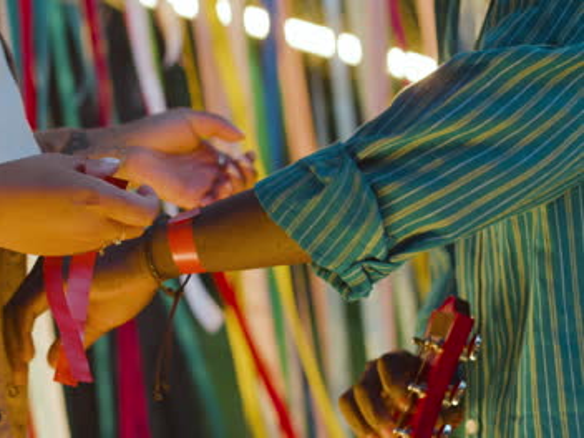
teleop here, will the red wristband fit between the pads at 1 cm open? Reply YES or NO.

NO

If I'm looking through this camera, how far away is the red ribbon seen at (72, 309), in cm? A rough figure will do.

Approximately 128 cm

How long is the striped shirt cuff, in cm? A rough figure will do.

Approximately 12 cm

